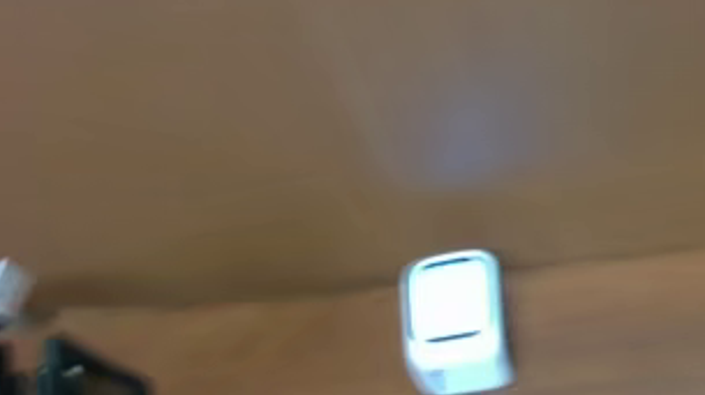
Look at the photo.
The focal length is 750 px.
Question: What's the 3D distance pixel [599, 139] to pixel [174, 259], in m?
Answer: about 0.553 m

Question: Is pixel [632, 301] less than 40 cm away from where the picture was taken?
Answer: no

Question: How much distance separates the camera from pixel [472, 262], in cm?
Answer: about 75.0 cm

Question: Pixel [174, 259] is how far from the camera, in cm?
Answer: about 98.1 cm

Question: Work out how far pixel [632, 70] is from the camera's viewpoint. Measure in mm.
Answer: about 636 mm

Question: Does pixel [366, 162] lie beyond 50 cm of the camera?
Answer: yes

